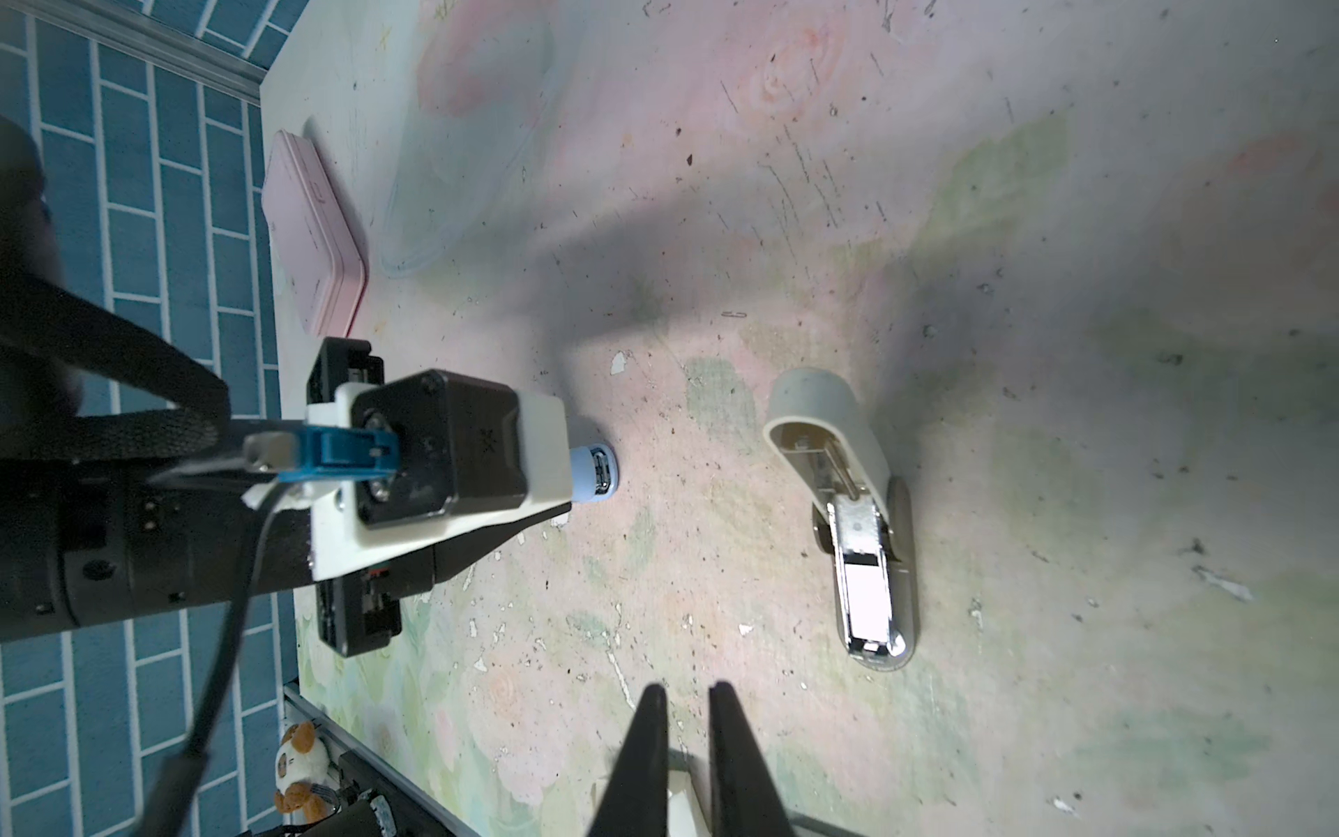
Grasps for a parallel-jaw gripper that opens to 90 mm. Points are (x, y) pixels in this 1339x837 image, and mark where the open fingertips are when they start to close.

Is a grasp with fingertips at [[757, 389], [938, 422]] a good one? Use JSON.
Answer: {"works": true}

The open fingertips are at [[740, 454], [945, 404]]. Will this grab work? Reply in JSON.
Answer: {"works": true}

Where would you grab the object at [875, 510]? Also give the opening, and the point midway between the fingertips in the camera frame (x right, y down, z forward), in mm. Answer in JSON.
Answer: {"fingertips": [[757, 478], [929, 444]], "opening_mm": 53, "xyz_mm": [47, 7, 144]}

